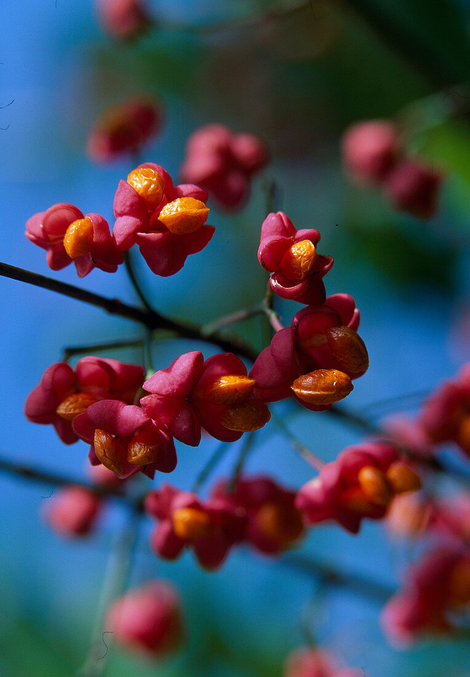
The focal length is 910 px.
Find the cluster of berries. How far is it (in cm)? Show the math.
Location: (134, 224)
Endpoints: (31, 241), (208, 211)
Span in pixels = sqrt((208 - 31)^2 + (241 - 211)^2) = 180 px
Actual span ≈ 2.4 cm
Distance = focal length * actual span / span in pixels = 910 * 2.4 / 180 = 12.1 cm
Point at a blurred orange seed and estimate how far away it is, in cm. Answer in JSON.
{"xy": [74, 405], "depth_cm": 12.5}
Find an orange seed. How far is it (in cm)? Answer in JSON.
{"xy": [226, 390], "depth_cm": 11.7}
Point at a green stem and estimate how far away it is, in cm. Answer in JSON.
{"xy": [135, 282], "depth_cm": 12.8}
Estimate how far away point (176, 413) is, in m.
0.119
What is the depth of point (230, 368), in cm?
12.0
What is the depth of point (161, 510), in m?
0.144
